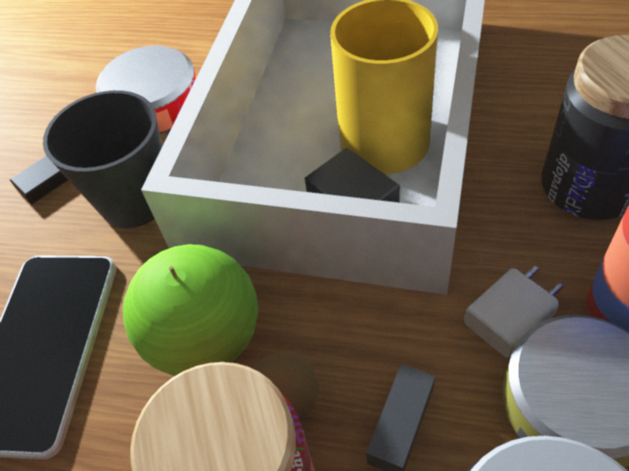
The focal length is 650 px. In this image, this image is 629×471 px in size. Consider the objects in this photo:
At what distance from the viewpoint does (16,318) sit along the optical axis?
44.7 cm

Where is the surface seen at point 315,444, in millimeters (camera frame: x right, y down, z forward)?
(1, 124, 383)

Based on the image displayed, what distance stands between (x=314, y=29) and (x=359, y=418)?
38.4cm

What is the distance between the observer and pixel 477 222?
1.539 ft

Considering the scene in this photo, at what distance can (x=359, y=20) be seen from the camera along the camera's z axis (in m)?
0.47

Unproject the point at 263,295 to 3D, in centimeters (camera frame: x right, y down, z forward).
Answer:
(-3.5, 4.2, 44.9)

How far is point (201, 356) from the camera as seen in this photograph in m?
0.37

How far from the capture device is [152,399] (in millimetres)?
281

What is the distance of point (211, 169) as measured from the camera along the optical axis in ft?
1.62

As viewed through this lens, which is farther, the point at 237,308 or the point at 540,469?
the point at 237,308

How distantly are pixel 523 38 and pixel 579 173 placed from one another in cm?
21.2

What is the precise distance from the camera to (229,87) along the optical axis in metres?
0.51

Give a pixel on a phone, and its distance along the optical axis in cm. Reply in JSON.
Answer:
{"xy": [48, 348], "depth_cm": 43.0}

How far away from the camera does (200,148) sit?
467 mm

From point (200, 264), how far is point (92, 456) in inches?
5.36

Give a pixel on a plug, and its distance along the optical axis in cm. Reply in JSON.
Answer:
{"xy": [511, 309], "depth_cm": 40.2}

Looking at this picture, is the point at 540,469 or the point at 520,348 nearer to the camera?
the point at 540,469

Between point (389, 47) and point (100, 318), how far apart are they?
0.948 feet

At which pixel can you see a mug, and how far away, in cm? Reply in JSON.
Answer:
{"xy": [385, 89], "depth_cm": 43.3}

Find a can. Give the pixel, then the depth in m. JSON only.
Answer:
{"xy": [152, 79], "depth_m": 0.546}

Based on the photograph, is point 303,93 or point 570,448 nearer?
point 570,448
